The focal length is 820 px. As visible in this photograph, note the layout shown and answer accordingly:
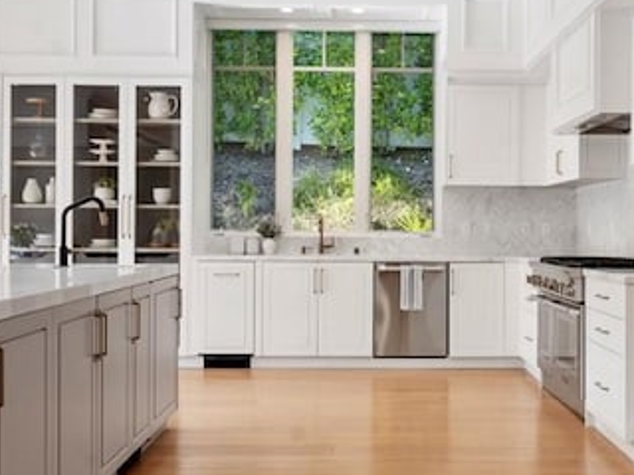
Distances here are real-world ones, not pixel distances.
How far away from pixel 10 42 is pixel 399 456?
4.36 meters

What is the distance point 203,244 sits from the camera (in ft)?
21.0

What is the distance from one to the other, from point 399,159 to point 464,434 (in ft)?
10.4

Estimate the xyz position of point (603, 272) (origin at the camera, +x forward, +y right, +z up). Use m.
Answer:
(3.99, 1.44, -0.17)

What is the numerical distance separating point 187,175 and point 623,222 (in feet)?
10.3

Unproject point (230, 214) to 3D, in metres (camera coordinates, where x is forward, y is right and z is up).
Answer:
(6.93, -0.71, 0.19)

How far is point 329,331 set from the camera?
6105 mm

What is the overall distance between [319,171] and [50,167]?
2103 mm

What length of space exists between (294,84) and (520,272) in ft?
8.17

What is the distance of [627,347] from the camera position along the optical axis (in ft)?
12.0

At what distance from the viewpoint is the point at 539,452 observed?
3.79 meters

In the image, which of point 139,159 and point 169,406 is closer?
point 169,406

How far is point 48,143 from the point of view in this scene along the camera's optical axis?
20.6ft

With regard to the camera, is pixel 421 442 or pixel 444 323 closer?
pixel 421 442

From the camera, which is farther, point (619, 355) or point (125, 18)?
point (125, 18)

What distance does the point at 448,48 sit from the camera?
606 cm

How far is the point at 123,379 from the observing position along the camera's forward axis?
3.40 metres

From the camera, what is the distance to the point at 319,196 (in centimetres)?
687

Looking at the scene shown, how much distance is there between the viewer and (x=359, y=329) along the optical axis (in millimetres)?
6094

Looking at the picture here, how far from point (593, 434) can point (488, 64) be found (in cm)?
303

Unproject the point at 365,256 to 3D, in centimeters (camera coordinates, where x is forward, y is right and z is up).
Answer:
(613, 37, -14)

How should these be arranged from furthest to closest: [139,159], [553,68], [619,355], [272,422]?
[139,159]
[553,68]
[272,422]
[619,355]

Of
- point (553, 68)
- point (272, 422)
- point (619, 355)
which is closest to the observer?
point (619, 355)
